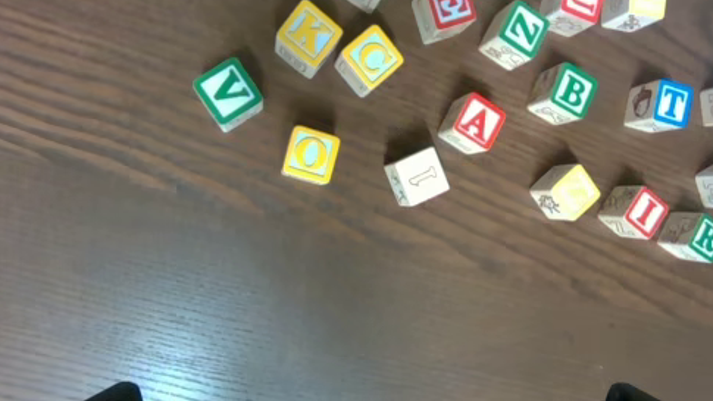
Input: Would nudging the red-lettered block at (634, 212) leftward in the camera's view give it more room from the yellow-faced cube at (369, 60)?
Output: no
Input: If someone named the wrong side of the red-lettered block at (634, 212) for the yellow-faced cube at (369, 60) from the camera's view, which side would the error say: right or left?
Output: right
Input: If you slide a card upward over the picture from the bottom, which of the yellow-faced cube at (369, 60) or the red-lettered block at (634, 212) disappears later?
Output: the yellow-faced cube
